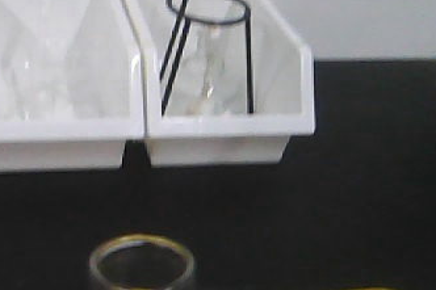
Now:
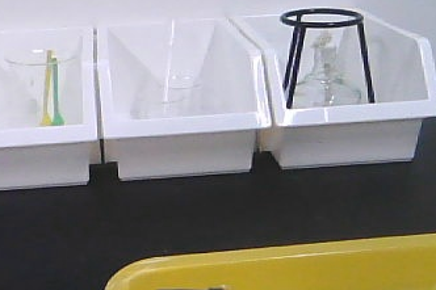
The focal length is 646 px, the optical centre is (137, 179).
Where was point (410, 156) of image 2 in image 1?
[277, 160]
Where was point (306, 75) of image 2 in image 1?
[187, 59]
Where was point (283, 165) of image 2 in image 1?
[154, 163]
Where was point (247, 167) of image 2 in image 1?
[117, 164]
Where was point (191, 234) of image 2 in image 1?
[49, 261]
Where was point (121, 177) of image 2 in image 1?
out of view
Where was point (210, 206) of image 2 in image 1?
[74, 220]
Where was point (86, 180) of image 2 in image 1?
out of view
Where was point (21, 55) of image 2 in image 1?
out of view
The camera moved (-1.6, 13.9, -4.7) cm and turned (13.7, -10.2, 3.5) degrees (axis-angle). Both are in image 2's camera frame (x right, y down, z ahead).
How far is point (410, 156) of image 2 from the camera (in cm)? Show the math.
In image 1: (277, 160)
Lens distortion: small
With the camera's turn undone = (277, 160) rotated by (-13.7, 10.2, -3.5) degrees = (412, 307)
Disparity in y = 307 - 156 = 151 px
Pixels from centre = 307 - 179 = 128 px
Depth = (focal length × move down - pixels from centre × move ahead) / disparity = (646 × 13.9 - 128 × (-4.7)) / 151 = (8979.4 - (-601.6)) / 151 = 9581 / 151 = 63.5 cm
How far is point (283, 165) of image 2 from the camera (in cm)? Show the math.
In image 1: (154, 163)
Lens distortion: small
With the camera's turn undone = (154, 163) rotated by (-13.7, 10.2, -3.5) degrees = (277, 317)
Disparity in y = 317 - 165 = 152 px
Pixels from centre = 317 - 179 = 138 px
Depth = (focal length × move down - pixels from centre × move ahead) / disparity = (646 × 13.9 - 138 × (-4.7)) / 152 = (8979.4 - (-648.6)) / 152 = 9628 / 152 = 63.3 cm
